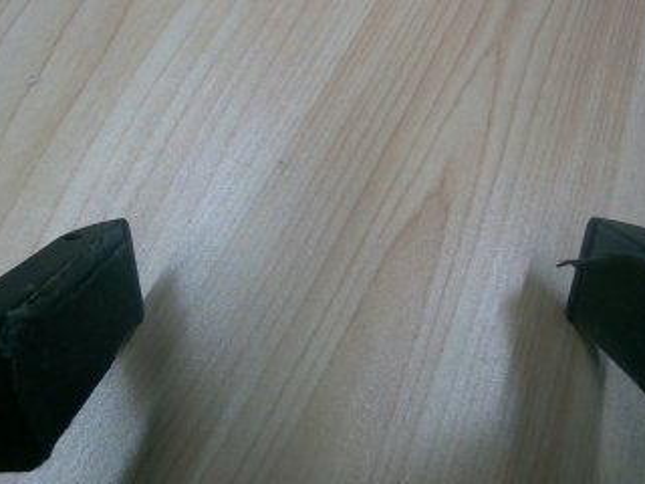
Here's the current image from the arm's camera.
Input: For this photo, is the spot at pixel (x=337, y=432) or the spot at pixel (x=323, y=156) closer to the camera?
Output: spot at pixel (x=337, y=432)
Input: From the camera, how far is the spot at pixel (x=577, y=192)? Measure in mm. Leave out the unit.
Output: 107
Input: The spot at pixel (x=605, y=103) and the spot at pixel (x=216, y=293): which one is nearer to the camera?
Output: spot at pixel (x=216, y=293)
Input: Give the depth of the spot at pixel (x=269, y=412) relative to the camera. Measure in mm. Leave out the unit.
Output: 87
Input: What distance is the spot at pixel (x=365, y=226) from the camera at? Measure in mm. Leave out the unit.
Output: 103
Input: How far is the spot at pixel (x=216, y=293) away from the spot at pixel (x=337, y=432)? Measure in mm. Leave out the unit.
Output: 39
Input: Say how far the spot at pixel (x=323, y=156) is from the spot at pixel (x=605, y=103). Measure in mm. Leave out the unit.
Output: 78
